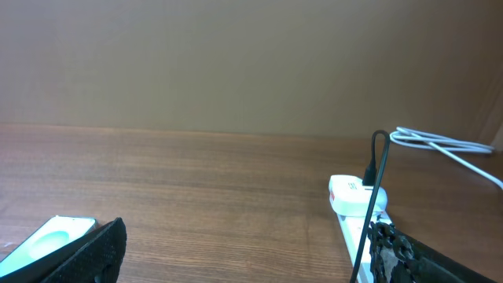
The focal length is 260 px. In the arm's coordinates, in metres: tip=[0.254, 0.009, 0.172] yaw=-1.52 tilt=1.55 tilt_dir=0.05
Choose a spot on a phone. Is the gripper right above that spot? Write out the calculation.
Phone: at (64, 228)
Spot straight below the gripper: below the picture
Offset right in the picture ≈ -0.237 m
Offset up in the picture ≈ 0.178 m
Picture right, in the arm's axes = (cos(yaw), sin(yaw)) = (cos(-1.52), sin(-1.52)) = (0.051, -0.999)
Picture up, in the arm's axes = (-sin(yaw), cos(yaw)) = (0.999, 0.051)
Move = offset right * picture right + offset up * picture up = -0.237 * (0.051, -0.999) + 0.178 * (0.999, 0.051) = (0.166, 0.246) m
New position = tip + move = (0.254, 0.009) + (0.166, 0.246) = (0.420, 0.255) m
Distance to move = sqrt(0.166^2 + 0.246^2) = 0.297 m
Lined up (within 0.02 m)? 0.297 >= 0.02, so no
